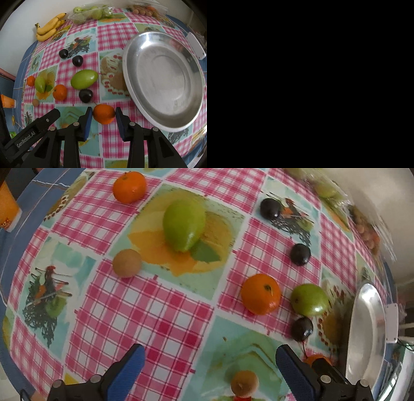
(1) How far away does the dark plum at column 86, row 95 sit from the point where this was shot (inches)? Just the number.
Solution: 5.7
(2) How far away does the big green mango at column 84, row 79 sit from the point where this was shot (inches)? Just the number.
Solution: 5.6
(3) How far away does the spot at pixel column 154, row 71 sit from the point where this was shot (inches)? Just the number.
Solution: 5.7
